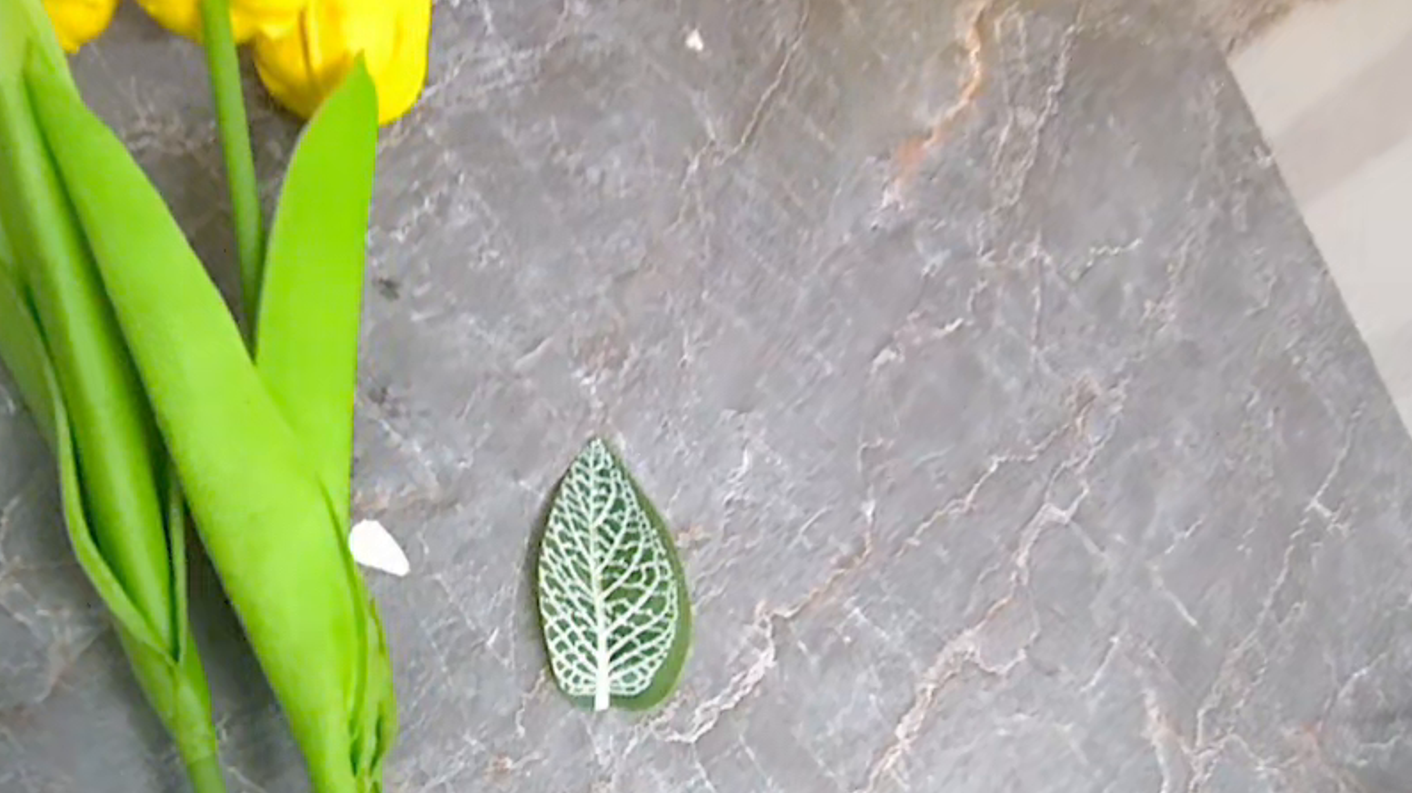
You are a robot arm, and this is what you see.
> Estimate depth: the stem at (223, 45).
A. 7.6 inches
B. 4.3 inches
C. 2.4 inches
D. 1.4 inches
A. 7.6 inches
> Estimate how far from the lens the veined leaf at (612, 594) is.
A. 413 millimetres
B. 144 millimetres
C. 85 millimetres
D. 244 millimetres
D. 244 millimetres
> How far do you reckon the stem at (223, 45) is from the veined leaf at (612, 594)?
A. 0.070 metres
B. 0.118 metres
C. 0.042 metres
B. 0.118 metres
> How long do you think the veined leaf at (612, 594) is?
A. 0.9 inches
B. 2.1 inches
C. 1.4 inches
B. 2.1 inches
